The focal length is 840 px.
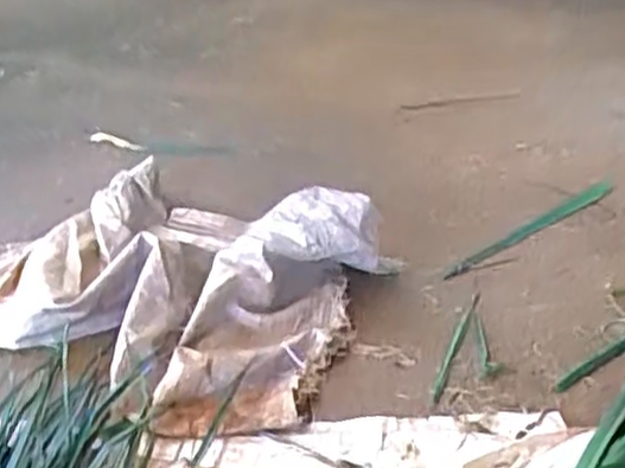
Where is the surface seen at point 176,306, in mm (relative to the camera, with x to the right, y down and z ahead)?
(-189, 100, 1144)

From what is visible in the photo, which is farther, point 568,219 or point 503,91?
point 503,91

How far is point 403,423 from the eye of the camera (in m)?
1.018

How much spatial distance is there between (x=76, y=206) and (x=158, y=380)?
19.83 inches

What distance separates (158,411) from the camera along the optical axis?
1.008m

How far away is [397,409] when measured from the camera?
1032 millimetres

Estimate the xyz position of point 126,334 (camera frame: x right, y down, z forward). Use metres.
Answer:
(-0.250, 0.135, 1.105)

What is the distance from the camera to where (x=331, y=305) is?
3.733 ft

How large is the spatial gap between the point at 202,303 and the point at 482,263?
41.1 cm

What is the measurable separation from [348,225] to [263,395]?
0.256 m

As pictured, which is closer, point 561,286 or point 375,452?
point 375,452

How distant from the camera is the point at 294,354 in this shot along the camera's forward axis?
1.075 meters

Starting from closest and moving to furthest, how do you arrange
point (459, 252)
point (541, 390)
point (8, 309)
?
point (541, 390), point (8, 309), point (459, 252)

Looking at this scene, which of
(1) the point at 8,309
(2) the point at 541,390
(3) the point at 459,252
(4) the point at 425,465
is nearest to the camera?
(4) the point at 425,465

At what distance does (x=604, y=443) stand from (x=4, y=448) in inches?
26.78

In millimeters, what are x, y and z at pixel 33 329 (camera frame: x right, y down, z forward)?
(-396, 136, 1161)

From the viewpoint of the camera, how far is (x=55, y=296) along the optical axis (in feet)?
3.780

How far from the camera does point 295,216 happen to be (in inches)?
45.01

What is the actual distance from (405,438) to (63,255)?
610mm

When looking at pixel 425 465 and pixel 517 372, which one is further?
pixel 517 372

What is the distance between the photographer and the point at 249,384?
1064mm

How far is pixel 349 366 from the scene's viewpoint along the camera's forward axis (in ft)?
3.505

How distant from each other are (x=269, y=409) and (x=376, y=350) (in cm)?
17.3
